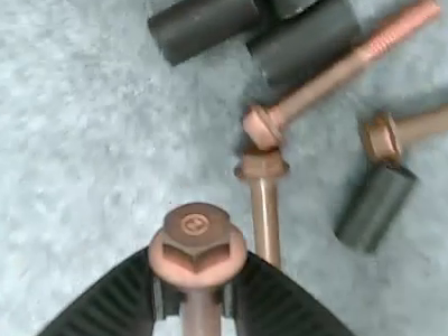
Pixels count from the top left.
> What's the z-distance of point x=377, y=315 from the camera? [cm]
22.3 cm, roughly.
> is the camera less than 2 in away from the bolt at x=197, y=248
no
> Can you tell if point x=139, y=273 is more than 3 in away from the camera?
yes
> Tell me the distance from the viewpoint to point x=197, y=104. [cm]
I'd say 18.7 cm.
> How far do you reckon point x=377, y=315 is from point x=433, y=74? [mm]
They're about 107 mm apart.
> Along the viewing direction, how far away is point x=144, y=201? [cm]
About 20.2 cm.
